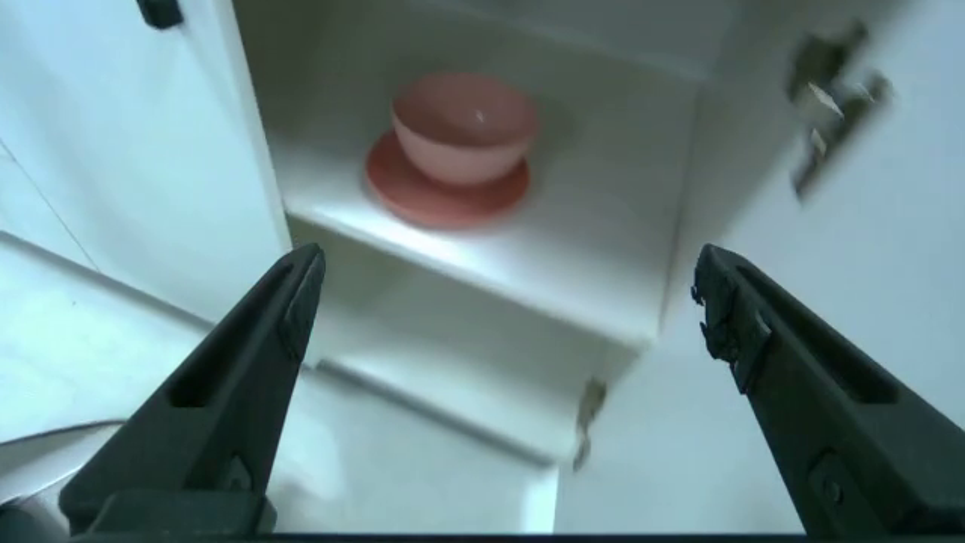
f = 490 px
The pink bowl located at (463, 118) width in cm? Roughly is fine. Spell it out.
Thirteen centimetres
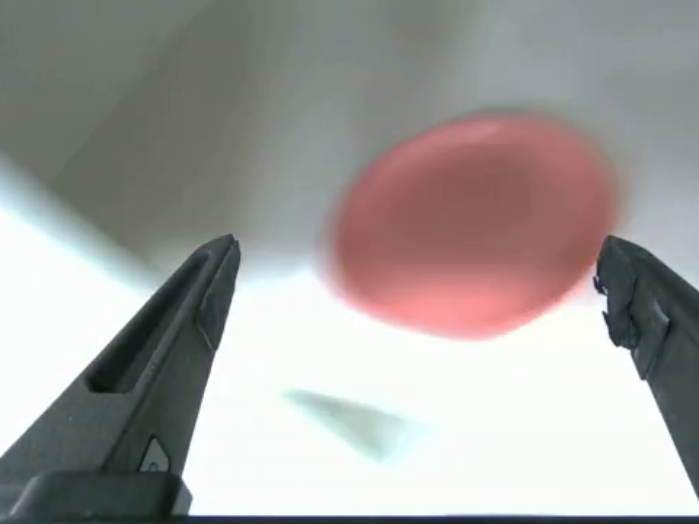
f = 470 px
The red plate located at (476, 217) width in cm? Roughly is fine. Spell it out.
Seventeen centimetres
